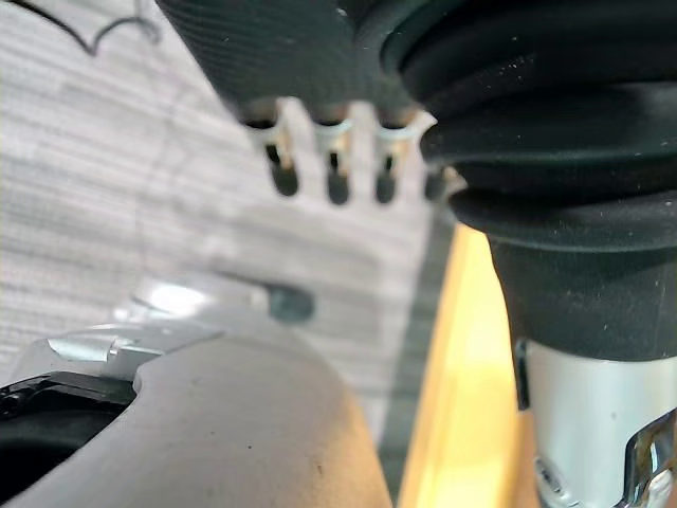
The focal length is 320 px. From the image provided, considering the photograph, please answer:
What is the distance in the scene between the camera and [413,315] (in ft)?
2.281

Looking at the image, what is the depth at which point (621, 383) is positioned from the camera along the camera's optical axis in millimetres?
64

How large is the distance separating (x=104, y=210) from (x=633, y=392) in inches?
24.07

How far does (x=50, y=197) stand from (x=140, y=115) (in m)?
0.177

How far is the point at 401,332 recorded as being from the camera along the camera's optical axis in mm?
683

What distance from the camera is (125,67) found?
497mm

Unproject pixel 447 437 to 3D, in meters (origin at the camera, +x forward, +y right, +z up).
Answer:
(0.470, 0.146, -0.254)

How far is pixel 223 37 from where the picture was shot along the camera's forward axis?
69 mm

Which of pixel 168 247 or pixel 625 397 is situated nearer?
pixel 625 397

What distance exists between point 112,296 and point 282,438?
537mm

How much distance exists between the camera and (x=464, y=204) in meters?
0.074

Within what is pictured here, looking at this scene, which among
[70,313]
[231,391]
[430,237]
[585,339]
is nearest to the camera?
[585,339]

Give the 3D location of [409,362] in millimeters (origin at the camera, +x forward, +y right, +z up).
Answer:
(693, 133, -214)

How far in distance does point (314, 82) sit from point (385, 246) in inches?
23.20

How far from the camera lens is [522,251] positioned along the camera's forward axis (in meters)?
0.065

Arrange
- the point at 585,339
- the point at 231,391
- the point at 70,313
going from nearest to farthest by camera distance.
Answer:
the point at 585,339 → the point at 231,391 → the point at 70,313

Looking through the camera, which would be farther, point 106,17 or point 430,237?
point 430,237

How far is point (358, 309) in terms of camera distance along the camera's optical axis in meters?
0.641

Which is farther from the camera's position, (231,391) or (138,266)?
(138,266)

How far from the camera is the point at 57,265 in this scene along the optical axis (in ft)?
1.530

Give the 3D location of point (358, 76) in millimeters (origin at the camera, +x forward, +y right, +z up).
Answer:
(81, 2, 47)

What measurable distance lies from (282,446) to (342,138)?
12.3cm
